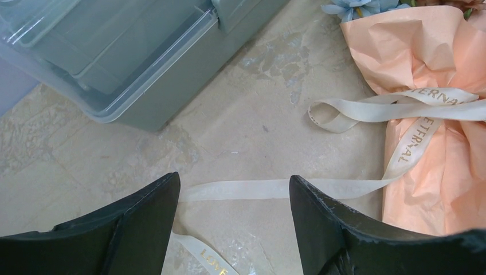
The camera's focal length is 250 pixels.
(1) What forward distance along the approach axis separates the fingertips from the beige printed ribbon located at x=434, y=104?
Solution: 12.4cm.
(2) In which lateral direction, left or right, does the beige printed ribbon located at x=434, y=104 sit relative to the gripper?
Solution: Right.
